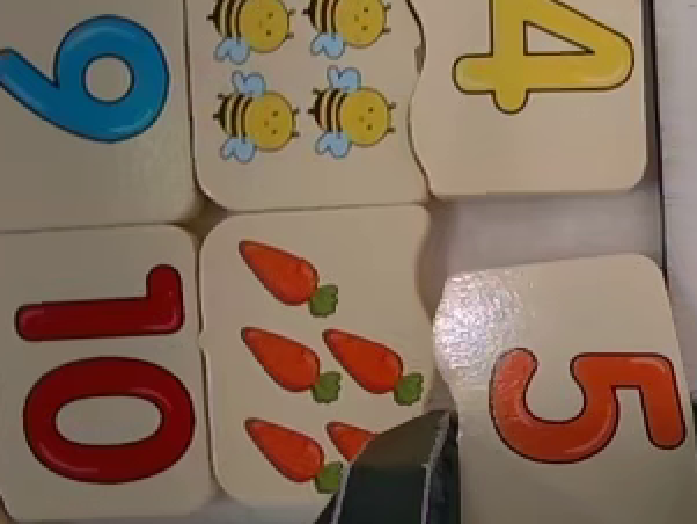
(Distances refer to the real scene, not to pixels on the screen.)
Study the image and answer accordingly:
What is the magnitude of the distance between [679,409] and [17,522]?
84 mm

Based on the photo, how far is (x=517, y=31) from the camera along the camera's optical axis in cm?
11.1

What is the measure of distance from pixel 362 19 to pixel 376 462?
56mm

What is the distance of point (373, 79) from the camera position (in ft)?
0.372

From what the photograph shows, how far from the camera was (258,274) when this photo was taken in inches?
4.51

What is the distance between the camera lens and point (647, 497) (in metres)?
0.091

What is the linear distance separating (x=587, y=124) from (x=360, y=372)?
0.041 meters

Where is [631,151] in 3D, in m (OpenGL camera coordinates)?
(0.034, 0.013, -0.108)

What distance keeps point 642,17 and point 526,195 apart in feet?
0.084

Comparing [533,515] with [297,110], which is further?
[297,110]

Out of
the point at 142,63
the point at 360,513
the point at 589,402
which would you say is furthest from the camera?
the point at 142,63

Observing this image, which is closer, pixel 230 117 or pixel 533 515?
pixel 533 515

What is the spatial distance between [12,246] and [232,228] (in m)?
0.028

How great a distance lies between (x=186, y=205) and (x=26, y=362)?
0.028 metres

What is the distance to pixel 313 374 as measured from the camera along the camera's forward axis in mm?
113

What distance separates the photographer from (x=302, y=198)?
11.4 centimetres

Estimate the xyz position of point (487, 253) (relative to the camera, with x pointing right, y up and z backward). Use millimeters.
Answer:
(17, 1, -111)

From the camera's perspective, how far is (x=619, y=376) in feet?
0.317

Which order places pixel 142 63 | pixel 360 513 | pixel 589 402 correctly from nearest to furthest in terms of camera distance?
pixel 360 513, pixel 589 402, pixel 142 63

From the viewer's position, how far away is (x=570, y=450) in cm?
9.5

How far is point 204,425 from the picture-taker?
0.115 meters

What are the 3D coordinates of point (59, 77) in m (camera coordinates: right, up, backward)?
(-0.034, 0.022, -0.120)

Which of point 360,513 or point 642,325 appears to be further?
point 642,325
